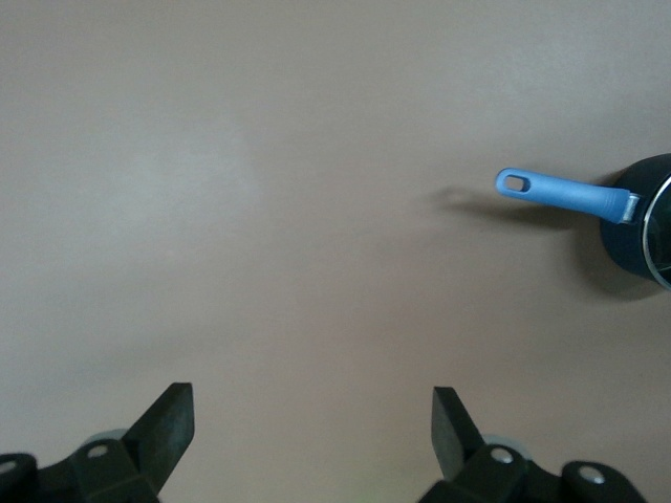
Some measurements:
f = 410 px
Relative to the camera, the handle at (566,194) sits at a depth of 42.5 centimeters.
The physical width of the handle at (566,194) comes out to 3.0 centimeters.
